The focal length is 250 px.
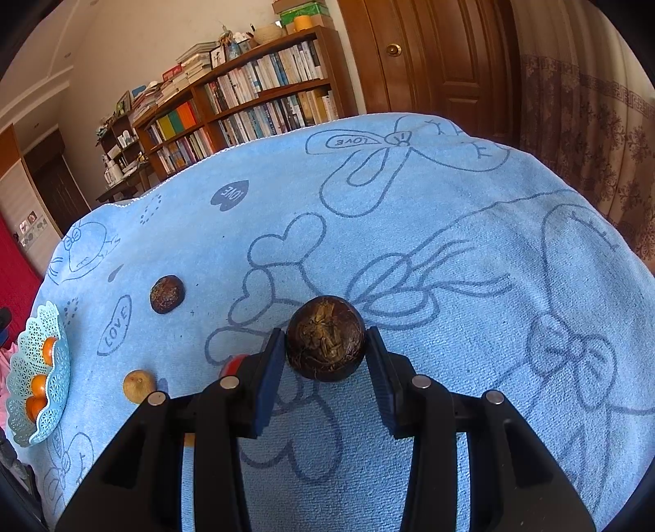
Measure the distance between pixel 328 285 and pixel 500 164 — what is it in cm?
24.3

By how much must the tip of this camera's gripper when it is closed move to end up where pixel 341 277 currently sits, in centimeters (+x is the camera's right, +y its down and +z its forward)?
(1.0, -3.1, 5.2)

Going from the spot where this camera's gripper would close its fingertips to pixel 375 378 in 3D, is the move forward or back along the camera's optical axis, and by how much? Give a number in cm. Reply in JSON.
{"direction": "back", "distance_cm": 3.8}

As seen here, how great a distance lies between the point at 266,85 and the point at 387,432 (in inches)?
55.48

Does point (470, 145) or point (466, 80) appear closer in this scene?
point (470, 145)

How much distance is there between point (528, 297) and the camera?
0.402 feet

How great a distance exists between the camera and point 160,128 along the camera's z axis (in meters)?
1.413

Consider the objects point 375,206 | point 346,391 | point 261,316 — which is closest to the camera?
point 346,391

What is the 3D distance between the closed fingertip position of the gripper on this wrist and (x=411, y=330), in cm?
5.1

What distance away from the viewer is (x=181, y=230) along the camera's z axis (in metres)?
0.302

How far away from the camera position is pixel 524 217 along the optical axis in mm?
163

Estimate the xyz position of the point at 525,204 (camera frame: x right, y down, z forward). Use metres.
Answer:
(0.186, -0.060, 0.175)

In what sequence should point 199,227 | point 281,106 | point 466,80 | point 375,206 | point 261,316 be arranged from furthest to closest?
1. point 281,106
2. point 466,80
3. point 199,227
4. point 375,206
5. point 261,316

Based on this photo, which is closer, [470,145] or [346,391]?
[346,391]

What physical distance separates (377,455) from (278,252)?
0.565ft

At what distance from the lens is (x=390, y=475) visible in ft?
0.285

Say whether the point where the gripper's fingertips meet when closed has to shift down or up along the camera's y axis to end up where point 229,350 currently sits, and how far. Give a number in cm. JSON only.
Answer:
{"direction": "down", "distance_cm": 2.0}

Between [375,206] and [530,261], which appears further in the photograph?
[375,206]

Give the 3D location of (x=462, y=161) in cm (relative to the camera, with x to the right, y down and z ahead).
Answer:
(16.2, -12.7, 24.7)

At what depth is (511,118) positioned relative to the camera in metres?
0.818

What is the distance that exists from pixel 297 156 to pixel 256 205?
0.444ft

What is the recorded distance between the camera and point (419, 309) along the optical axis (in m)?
0.149

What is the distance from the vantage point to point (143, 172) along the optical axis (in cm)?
156.8

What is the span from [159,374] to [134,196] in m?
3.342

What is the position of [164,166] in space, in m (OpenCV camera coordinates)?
(-1.340, -0.861, 1.662)

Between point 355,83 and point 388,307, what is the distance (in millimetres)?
1313

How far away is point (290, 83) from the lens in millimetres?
979
